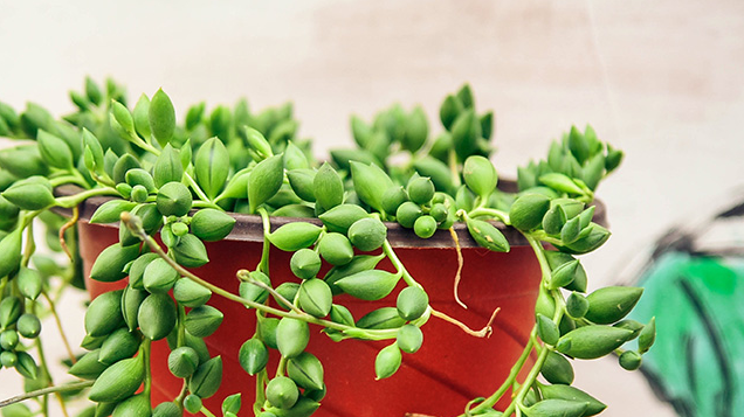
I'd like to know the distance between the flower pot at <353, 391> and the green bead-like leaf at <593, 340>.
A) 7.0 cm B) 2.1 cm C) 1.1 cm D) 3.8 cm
A)
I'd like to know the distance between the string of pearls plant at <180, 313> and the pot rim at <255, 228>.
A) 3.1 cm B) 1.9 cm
A)
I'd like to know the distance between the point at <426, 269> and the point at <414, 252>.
0.6 cm.
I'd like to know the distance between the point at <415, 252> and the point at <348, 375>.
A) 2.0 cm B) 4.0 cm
B)
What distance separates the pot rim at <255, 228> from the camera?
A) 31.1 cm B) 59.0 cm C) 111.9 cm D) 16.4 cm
A)
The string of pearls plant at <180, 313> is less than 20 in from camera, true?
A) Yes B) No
A)
